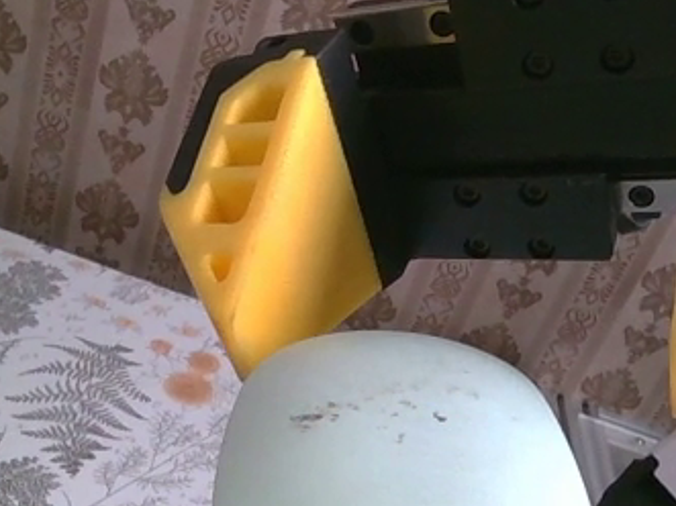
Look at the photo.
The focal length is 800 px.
Estimate how far from the lens the surface at column 389, row 170 is. [centimetres] Just the number.
19.2
please estimate depth for the surface at column 384, row 205
[centimetres] Just the number.
19.0
So how far is the surface at column 617, row 462 from the surface at column 284, row 494? [centimetres] Just the number.
76.4
closer to camera: the surface at column 297, row 288 or the surface at column 560, row 453?
surface at column 560, row 453
Say how much deeper the surface at column 513, row 353 sits than the surface at column 284, row 494. [centimetres] Just the number.
75.6
